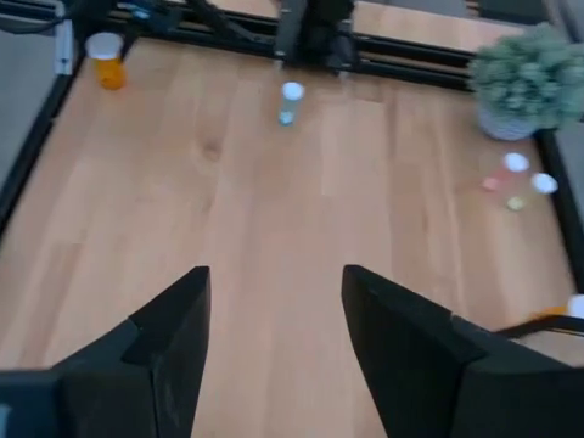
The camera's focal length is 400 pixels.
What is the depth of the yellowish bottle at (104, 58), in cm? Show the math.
True size ~ 7.6 cm
Opposite edges: (102, 32), (108, 89)
Size in the image = sqrt((108 - 102)**2 + (89 - 32)**2) = 57 px
Distance from the camera = focal length * true size / size in the image = 400 * 7.6 / 57 = 53.3 cm
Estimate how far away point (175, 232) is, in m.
0.487
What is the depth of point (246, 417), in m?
0.399
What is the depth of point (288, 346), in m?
0.436
